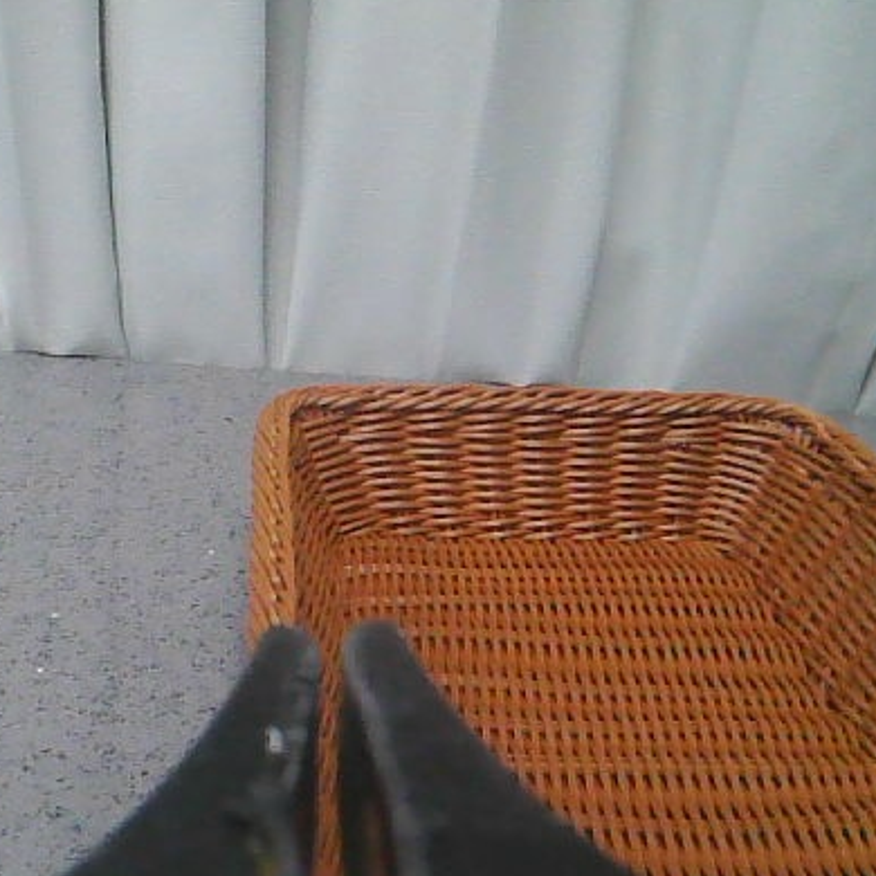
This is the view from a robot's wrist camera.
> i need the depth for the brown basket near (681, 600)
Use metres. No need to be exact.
approx. 0.44 metres
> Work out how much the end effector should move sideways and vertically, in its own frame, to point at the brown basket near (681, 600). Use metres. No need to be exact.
0.14 metres right, 0.14 metres down
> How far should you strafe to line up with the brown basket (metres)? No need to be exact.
0.14 metres right
